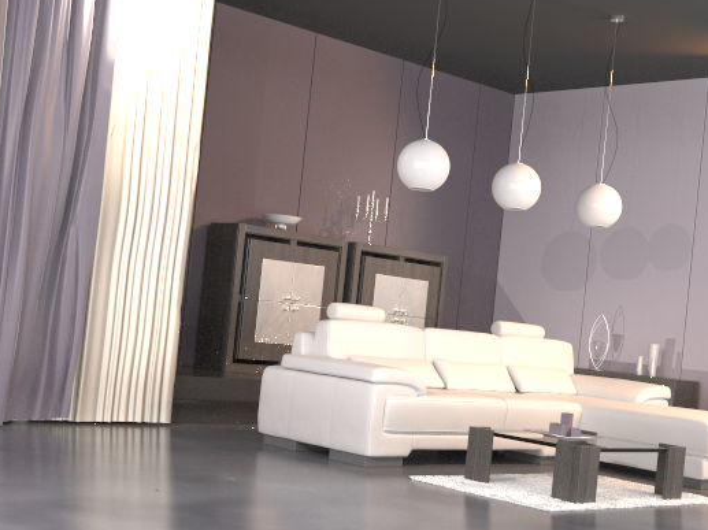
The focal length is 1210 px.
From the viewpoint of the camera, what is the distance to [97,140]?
22.5 ft

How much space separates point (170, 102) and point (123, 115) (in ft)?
1.15

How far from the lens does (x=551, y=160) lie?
432 inches

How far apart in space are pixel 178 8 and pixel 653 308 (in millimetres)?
4823

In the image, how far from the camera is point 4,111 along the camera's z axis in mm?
6503

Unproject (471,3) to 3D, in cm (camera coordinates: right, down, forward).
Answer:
(80, -179, 838)

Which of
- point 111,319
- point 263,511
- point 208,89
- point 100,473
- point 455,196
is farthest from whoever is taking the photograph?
point 455,196

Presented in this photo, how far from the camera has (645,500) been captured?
6.13m

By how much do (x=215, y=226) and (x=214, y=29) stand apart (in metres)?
1.46

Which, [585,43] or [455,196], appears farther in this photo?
[455,196]

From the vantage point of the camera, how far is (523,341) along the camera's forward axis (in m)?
8.24

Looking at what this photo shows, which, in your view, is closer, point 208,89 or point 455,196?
point 208,89

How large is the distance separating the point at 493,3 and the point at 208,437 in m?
3.56

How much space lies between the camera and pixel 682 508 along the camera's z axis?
19.7 ft

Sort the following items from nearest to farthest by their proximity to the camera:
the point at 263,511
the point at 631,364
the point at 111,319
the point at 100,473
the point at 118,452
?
the point at 263,511
the point at 100,473
the point at 118,452
the point at 111,319
the point at 631,364

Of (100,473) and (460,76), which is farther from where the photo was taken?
(460,76)

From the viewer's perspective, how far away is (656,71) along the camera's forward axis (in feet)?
32.5

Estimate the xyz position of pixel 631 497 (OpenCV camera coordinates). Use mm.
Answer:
(1401, 1175, 6131)

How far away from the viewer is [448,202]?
10.8 metres

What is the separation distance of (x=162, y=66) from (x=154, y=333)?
5.30 ft

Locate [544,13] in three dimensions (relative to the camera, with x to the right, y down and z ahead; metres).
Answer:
(1.31, -1.73, 8.44)

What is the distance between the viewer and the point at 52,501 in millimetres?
4331

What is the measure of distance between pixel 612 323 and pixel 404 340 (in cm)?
346
